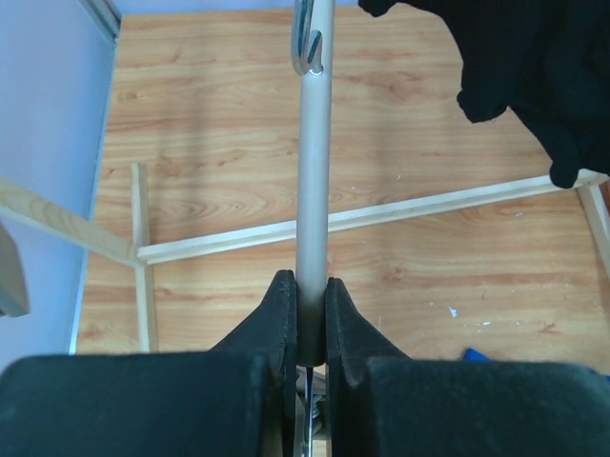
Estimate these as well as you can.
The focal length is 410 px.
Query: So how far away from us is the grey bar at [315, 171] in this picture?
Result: roughly 12.7 cm
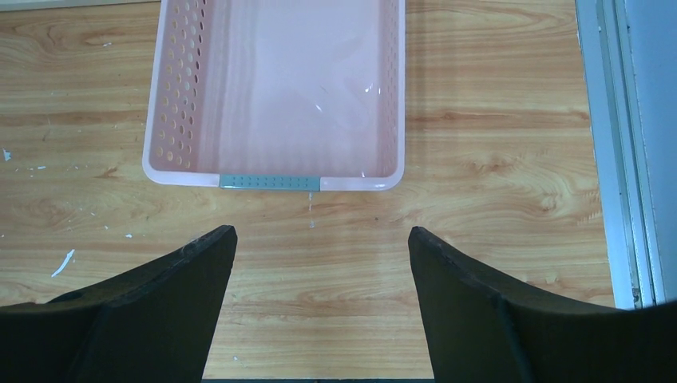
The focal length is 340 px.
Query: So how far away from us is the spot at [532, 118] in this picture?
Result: roughly 35.6 cm
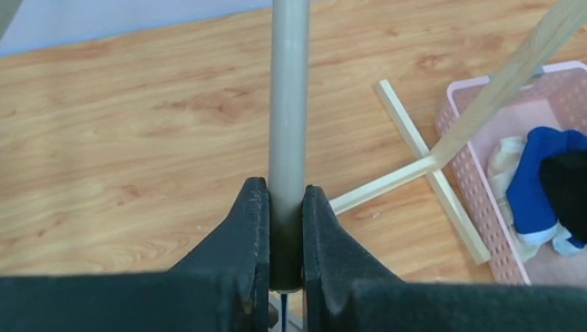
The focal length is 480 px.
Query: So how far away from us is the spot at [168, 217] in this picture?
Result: roughly 59.8 cm
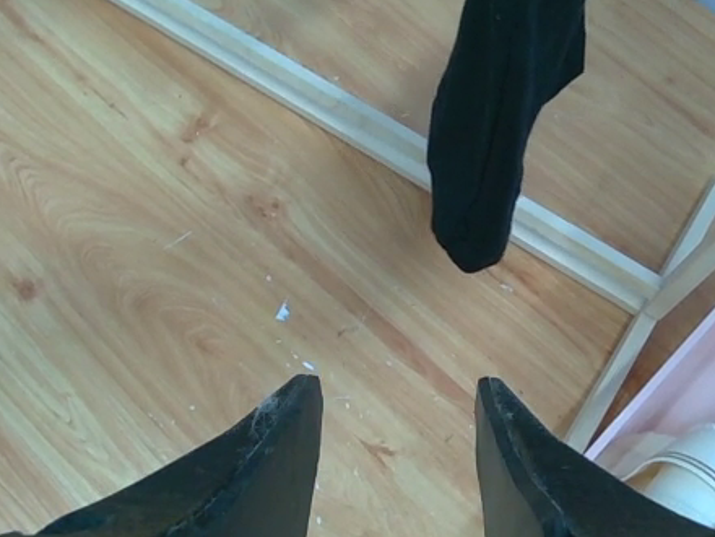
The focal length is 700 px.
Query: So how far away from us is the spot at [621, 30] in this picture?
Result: roughly 60.7 cm
